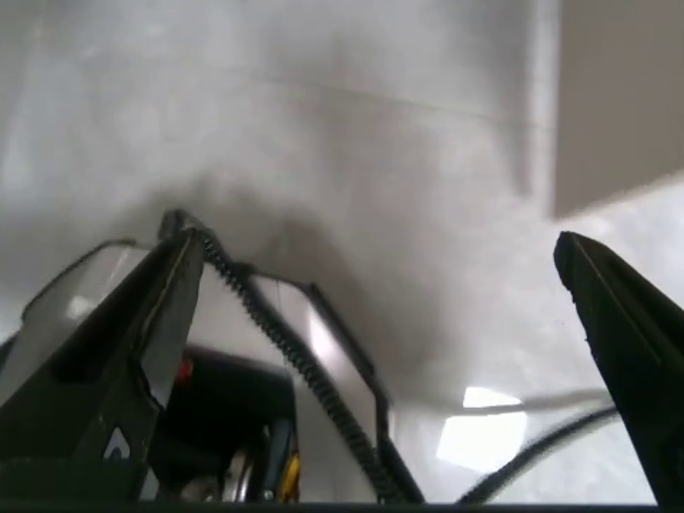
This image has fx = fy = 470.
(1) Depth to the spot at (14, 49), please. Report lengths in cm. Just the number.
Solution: 79.2
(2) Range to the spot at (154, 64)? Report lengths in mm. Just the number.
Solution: 746
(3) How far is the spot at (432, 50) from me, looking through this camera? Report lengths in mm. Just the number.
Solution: 663
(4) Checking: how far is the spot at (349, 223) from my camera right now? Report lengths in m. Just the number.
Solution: 0.689
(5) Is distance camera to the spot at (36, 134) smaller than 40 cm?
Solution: No
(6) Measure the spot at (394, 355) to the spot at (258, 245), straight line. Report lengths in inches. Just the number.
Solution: 10.2
